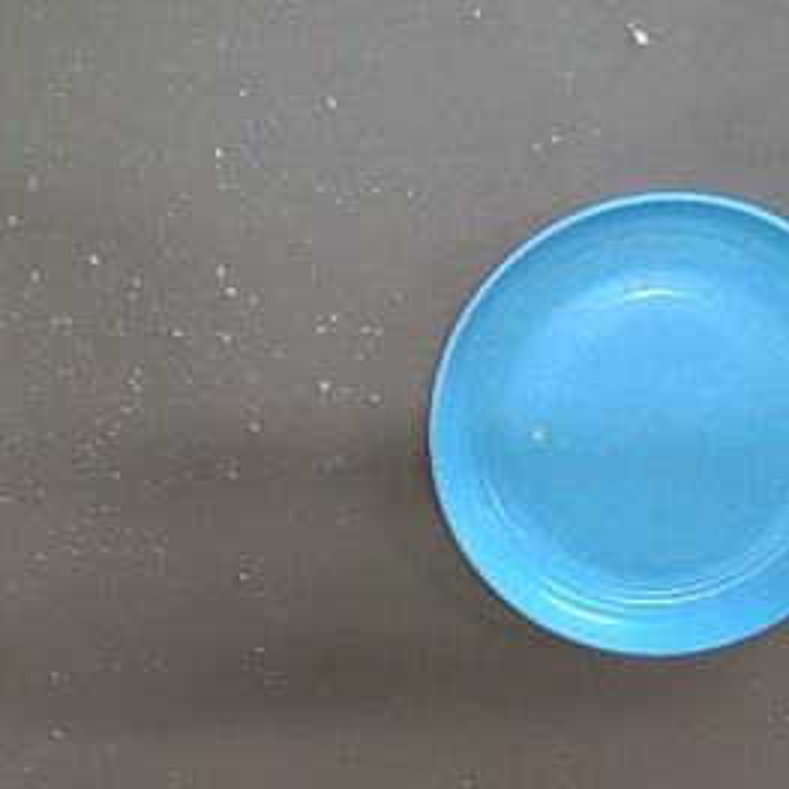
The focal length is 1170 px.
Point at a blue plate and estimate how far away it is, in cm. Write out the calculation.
Position in the image: (667, 415)
Edge pixels: (664, 196), (664, 652)
Apparent size = 652 - 196 = 456 px
Real size: about 19.5 cm
Depth = focal length * real size / apparent size = 1170 * 19.5 / 456 = 50.0 cm
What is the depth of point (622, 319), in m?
0.49
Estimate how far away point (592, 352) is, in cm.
49.8
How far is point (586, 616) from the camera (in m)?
0.52
